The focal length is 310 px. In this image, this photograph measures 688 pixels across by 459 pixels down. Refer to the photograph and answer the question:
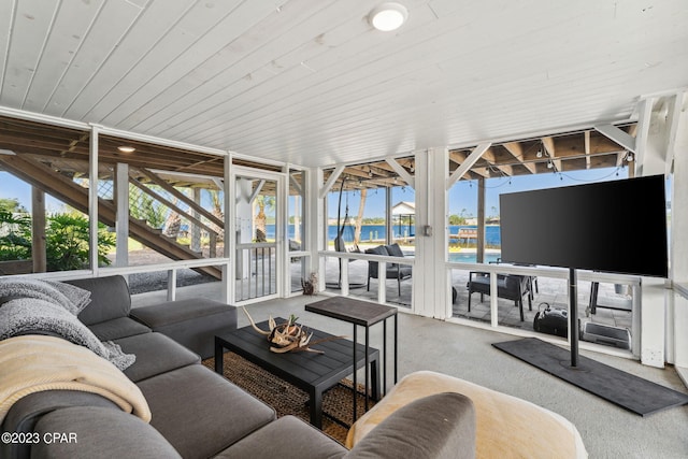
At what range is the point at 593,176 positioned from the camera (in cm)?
493

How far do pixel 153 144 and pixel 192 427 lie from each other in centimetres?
391

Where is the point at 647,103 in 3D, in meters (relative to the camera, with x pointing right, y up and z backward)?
(2.46, 1.02, -2.54)

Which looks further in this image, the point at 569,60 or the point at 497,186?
the point at 497,186

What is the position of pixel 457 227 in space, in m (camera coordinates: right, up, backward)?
(1.62, 0.03, -4.49)

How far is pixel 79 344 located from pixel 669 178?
4345 millimetres

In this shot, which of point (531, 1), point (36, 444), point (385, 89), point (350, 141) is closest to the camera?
point (36, 444)

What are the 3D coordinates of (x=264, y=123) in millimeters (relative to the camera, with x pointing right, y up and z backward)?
(-814, 1096, -3238)

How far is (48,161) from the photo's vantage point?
343 centimetres

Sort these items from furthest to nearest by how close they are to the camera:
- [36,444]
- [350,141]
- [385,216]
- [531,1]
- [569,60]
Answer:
[385,216] → [350,141] → [569,60] → [531,1] → [36,444]

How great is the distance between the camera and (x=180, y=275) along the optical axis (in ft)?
19.2

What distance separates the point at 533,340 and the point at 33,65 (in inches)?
192

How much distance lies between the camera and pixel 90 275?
3.36 meters

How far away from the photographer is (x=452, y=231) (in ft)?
14.5

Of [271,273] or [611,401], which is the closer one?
[611,401]

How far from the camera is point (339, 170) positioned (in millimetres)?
5383

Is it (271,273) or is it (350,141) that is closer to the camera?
(350,141)

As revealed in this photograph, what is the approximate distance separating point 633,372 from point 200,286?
638cm

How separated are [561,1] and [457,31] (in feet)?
1.50

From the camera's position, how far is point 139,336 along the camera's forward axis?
2301mm

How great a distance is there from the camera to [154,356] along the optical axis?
1970 millimetres

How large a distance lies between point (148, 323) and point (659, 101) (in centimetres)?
475

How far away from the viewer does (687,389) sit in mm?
2406
